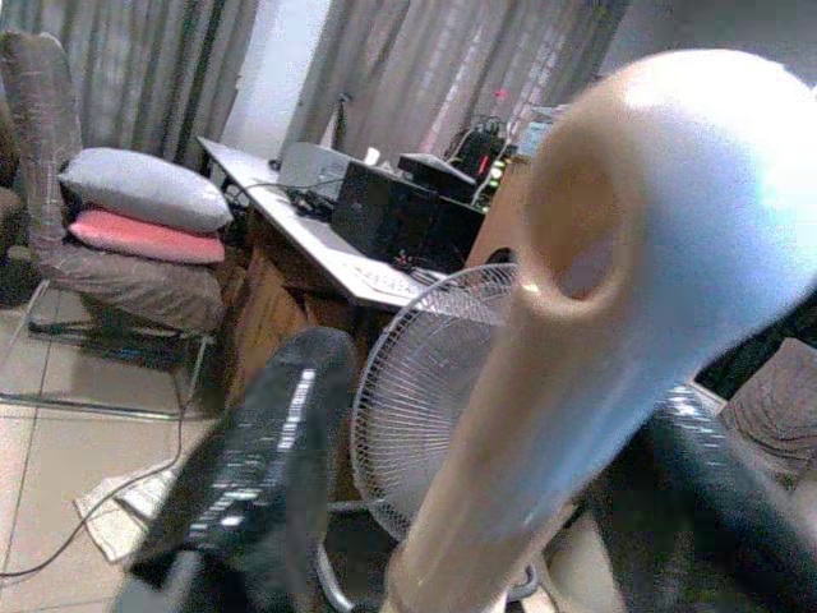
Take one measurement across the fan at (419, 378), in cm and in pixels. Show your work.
True size ≈ 37.1 cm
Edge pixels: (366, 502), (466, 270)
Size in pixels = √((466 - 366)² + (502 - 270)²) = 253 px
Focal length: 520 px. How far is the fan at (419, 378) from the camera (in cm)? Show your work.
Distance from the camera = focal length · true size / size in pixels = 520 · 37.1 / 253 = 76.3 cm
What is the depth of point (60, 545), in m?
0.988
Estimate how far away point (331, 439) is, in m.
0.073
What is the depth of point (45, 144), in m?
1.122
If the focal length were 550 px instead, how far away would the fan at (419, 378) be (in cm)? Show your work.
Distance from the camera = focal length · true size / size in pixels = 550 · 37.1 / 253 = 80.7 cm
